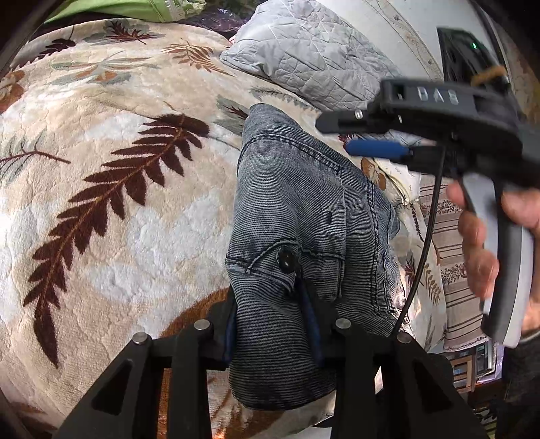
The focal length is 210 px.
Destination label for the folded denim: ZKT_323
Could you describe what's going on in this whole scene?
A bundled grey-blue denim garment rests on a cream cloth printed with brown and greenish leaves, with black gripper jaws in front of it. On the right, a hand holds a grey and black device with a cable. A pale quilted cloth and other fabrics can be seen in the background.
Tell me how far into the scene the surface at [386, 166] sits, measured from the camera. Tell me briefly.
It's about 0.522 m away.
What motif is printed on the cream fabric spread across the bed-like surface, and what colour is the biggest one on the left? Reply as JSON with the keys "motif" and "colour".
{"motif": "leaves", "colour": "dark brown"}
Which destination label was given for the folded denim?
ZKT_323
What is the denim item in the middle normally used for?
It is normally worn as clothing.
What's the range from the camera to the surface at [303, 403]? Tell me briefly.
The surface at [303, 403] sits about 0.070 m away.
Depth estimate for the leaf-patterned blanket at [118, 169], please. Tell me briefly.
0.110 m or so.
Please report the distance between the lens and the grey-blue denim pants at [297, 216]. Tell me briefly.
Roughly 0.125 m from the viewpoint.
